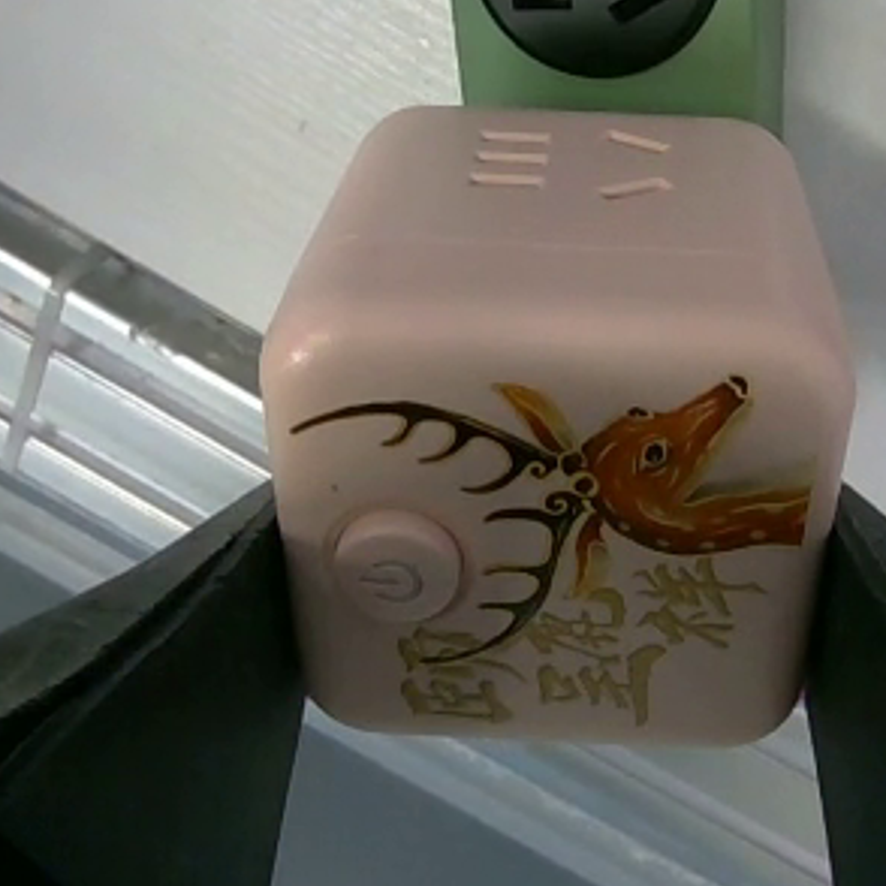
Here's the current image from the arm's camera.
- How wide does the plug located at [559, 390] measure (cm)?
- That'd be about 5.4 cm.
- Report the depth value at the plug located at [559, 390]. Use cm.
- 10.8 cm, roughly.
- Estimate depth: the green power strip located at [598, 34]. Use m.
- Roughly 0.170 m.
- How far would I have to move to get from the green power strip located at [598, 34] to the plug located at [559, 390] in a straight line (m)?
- Straight line: 0.079 m.
